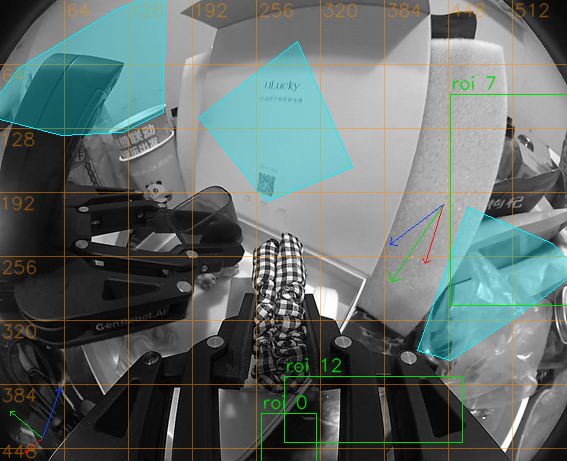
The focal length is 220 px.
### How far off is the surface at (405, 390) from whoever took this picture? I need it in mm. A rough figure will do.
Maybe 47 mm.

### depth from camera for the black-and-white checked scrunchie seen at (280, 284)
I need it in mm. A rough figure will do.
Somewhere near 115 mm.

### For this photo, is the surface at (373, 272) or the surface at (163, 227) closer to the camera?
The nearer one is the surface at (163, 227).

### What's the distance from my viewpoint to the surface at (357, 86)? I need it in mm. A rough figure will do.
Close to 118 mm.

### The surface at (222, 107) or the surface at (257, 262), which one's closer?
The closer one is the surface at (257, 262).

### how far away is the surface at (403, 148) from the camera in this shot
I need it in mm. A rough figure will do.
Its depth is about 118 mm.

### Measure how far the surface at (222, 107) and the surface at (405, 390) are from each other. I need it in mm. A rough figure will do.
Around 255 mm.

